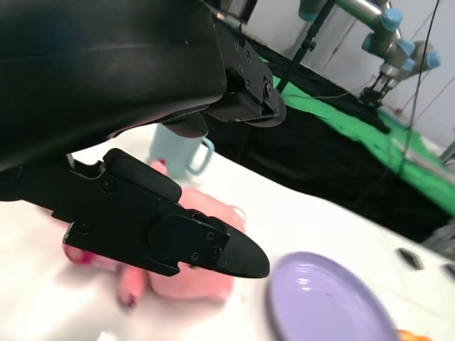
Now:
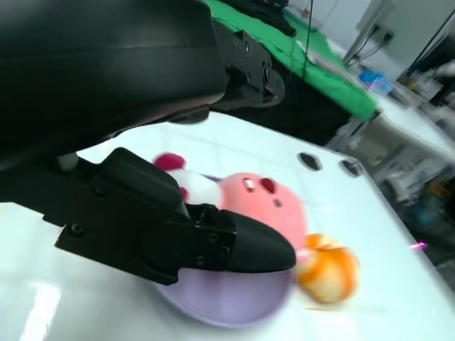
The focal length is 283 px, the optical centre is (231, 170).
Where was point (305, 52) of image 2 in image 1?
[403, 150]
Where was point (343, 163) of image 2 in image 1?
[446, 267]
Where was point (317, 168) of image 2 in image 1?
[417, 267]
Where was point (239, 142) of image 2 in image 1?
[338, 229]
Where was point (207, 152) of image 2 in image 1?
[311, 234]
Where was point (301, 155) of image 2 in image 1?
[399, 251]
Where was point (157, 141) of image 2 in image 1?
[271, 218]
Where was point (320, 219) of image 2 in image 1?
[424, 324]
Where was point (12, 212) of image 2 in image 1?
hidden
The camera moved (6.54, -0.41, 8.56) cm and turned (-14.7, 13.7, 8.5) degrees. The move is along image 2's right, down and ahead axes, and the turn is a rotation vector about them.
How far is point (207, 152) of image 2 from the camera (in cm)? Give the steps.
Same point in image 1: (311, 234)
Lens distortion: small
Without the rotation = (311, 234) rotated by (14.7, -13.7, -8.5) degrees = (243, 152)
Shift in x = 243 − 207 = 36 px
Pixels from centre = 243 − 231 = 12 px
Depth = (focal length × move right − pixels from centre × move ahead) ÷ shift = (283 × 6.54 − 12 × 8.56) ÷ 36 = (1850.82 − 102.72) ÷ 36 = 1748.1 ÷ 36 = 48.6 cm
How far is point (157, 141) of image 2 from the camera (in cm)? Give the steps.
Same point in image 1: (271, 218)
Lens distortion: small
Without the rotation = (271, 218) rotated by (14.7, -13.7, -8.5) degrees = (204, 143)
Shift in x = 204 − 157 = 47 px
Pixels from centre = 204 − 231 = -27 px
Depth = (focal length × move right − pixels from centre × move ahead) ÷ shift = (283 × 6.54 − (-27) × 8.56) ÷ 47 = (1850.82 − (-231.12)) ÷ 47 = 2081.94 ÷ 47 = 44.3 cm
